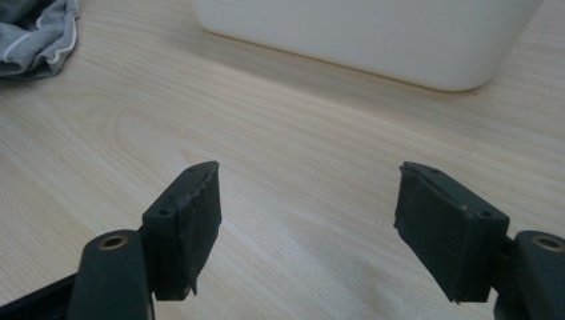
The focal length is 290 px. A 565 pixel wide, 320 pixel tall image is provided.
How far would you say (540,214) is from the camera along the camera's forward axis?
145 millimetres

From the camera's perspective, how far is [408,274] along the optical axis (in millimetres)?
134

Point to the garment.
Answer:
[32,31]

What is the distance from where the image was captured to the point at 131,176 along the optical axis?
0.606 ft

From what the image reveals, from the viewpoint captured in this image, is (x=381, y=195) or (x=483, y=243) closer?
(x=483, y=243)

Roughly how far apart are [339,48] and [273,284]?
168 mm

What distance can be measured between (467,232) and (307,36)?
0.19 metres

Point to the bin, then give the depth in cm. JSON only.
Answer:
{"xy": [373, 34], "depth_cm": 19.1}

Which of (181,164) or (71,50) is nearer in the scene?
(181,164)

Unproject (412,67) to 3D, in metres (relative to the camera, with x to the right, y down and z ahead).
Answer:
(0.088, -0.063, 0.195)

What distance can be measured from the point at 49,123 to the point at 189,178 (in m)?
0.21

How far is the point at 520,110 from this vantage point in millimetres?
186

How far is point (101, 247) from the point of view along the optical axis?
6.4 cm

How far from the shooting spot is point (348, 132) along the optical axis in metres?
0.19

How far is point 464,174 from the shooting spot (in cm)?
16.2

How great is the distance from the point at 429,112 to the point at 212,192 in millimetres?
163

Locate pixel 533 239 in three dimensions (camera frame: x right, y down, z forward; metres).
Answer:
(0.054, 0.017, 0.062)

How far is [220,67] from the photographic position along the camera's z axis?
0.25m
